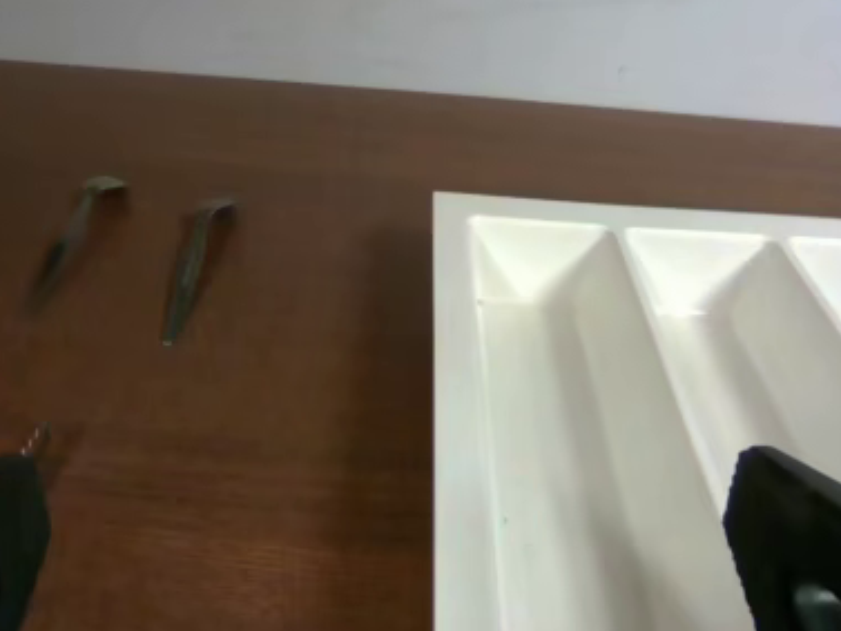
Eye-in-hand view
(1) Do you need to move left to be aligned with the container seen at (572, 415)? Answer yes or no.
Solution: No.
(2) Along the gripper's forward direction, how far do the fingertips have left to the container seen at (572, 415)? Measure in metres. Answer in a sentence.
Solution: Depth-wise, along the approach, the container seen at (572, 415) lies in front of the fingers by 0.182 metres.
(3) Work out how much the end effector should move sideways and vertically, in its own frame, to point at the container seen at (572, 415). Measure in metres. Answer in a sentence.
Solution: The alignment correction needed for the container seen at (572, 415) in the end effector's frame is 0.080 metres right and 0.141 metres down.
